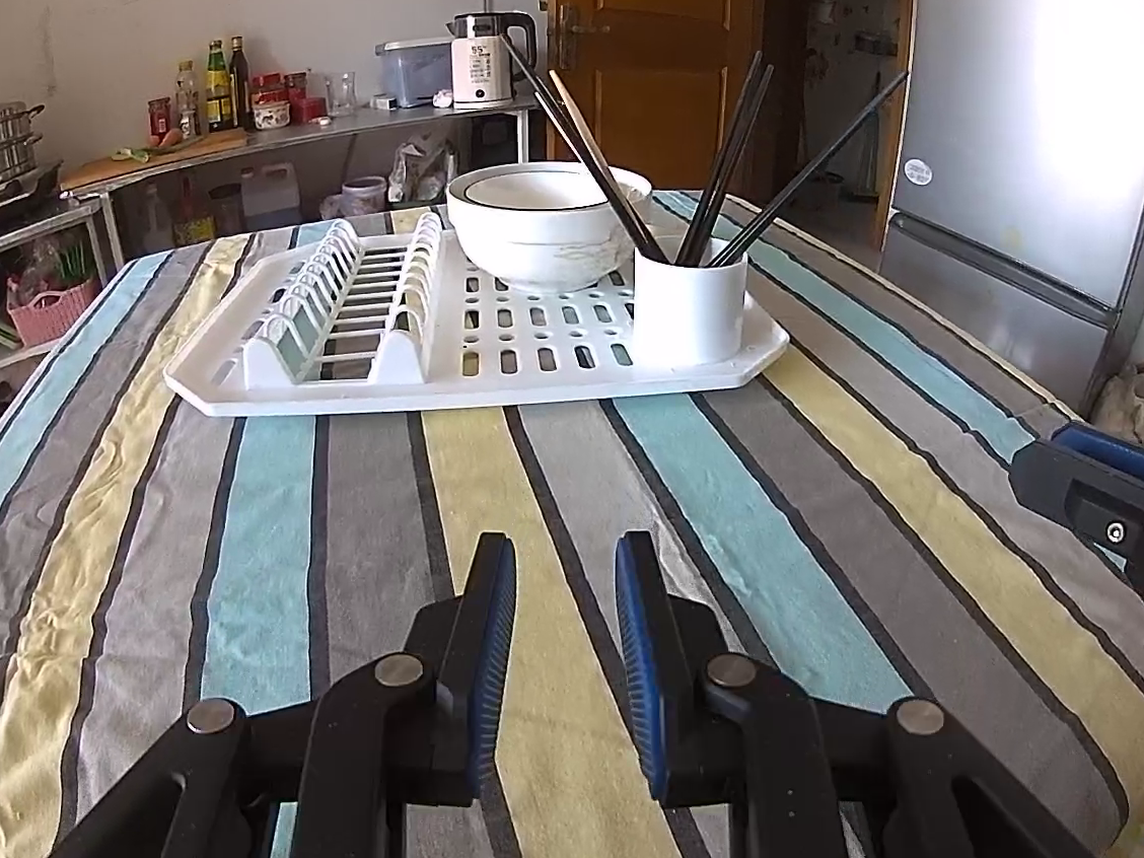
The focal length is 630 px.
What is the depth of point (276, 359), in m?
0.326
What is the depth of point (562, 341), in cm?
39.9
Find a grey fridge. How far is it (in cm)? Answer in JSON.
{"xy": [1054, 39], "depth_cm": 63.6}
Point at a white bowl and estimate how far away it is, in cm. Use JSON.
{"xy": [541, 226], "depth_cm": 40.0}
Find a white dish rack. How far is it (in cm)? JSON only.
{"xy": [350, 323], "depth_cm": 41.9}
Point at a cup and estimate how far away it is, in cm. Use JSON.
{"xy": [688, 308], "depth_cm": 34.8}
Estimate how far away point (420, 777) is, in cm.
6.5
